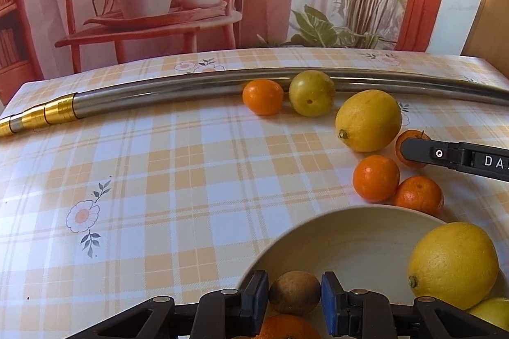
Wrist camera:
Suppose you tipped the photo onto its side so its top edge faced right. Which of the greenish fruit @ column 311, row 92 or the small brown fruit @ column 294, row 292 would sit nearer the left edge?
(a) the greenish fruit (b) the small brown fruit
b
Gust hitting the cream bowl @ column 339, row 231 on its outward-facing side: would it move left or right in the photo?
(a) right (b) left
b
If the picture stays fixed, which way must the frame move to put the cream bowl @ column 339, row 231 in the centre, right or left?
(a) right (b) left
a
